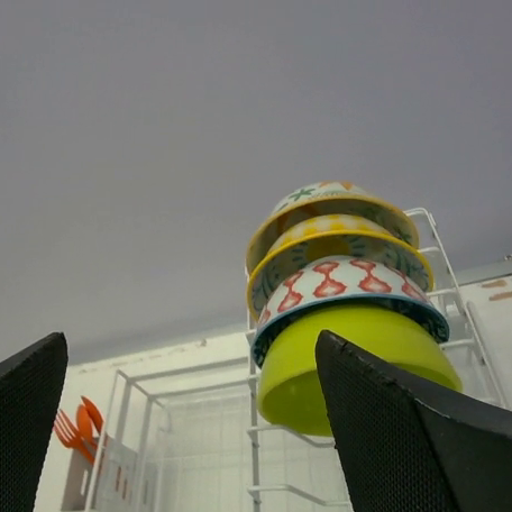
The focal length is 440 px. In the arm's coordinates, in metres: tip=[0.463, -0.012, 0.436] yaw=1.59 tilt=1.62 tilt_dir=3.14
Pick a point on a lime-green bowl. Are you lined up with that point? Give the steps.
Lime-green bowl: at (296, 362)
Spot straight below the gripper: below the picture
Offset right in the picture ~ 0.015 m
Offset up in the picture ~ 0.036 m
Picture right, in the arm's axes = (cos(yaw), sin(yaw)) = (cos(1.59), sin(1.59)) = (-0.019, 1.000)
Picture up, in the arm's axes = (-sin(yaw), cos(yaw)) = (-1.000, -0.019)
Move = offset right * picture right + offset up * picture up = 0.015 * (-0.019, 1.000) + 0.036 * (-1.000, -0.019) = (-0.036, 0.014) m
Goal = tip + move = (0.463, -0.012) + (-0.036, 0.014) = (0.427, 0.002) m
Length of the move = sqrt((-0.036)**2 + 0.014**2) = 0.039 m
Lined up (within 0.02 m)? 0.039 >= 0.02, so no
